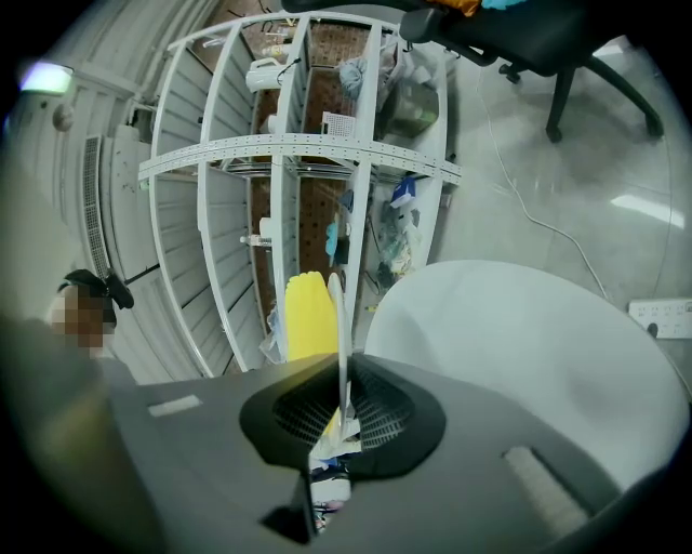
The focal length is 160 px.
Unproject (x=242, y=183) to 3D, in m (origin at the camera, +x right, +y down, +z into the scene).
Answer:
(-0.809, -0.699, 1.026)

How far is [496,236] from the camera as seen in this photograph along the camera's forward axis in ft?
1.83

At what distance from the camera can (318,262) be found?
1489 millimetres

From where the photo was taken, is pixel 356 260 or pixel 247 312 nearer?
pixel 356 260

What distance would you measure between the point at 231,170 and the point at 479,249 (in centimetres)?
175.3

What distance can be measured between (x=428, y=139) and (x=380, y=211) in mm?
651

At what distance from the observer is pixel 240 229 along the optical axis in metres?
1.11

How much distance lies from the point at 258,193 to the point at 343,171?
2.347ft

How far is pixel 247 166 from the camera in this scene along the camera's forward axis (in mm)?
1020

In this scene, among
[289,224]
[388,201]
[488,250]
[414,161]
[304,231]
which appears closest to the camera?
[488,250]

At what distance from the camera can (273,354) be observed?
1.16 meters

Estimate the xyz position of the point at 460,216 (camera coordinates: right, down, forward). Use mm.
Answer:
(615, -319, 771)

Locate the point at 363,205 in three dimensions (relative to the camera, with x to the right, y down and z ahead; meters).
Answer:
(0.075, -0.341, 0.760)

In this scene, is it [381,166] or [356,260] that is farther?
[381,166]

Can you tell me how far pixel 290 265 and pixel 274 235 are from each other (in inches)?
20.01

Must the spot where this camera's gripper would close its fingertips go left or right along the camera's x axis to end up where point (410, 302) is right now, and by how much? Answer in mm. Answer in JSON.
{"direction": "right", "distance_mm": 75}

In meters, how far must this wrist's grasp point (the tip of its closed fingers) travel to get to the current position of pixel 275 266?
0.81

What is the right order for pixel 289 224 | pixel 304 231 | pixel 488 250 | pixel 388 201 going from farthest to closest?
pixel 304 231 > pixel 388 201 > pixel 289 224 > pixel 488 250

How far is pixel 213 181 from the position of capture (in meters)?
0.67

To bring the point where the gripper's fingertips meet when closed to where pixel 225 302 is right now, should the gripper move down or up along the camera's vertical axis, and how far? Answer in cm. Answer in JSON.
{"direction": "down", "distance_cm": 12.6}

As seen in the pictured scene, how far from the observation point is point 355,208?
79.9 centimetres

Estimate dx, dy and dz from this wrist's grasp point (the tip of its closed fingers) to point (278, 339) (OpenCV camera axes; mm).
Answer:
(-500, 414, 977)

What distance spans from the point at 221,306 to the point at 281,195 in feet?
2.51

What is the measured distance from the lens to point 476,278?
0.10 meters

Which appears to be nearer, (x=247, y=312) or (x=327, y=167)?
(x=327, y=167)

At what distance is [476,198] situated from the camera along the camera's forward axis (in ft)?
2.14

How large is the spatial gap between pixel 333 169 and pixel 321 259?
767 millimetres
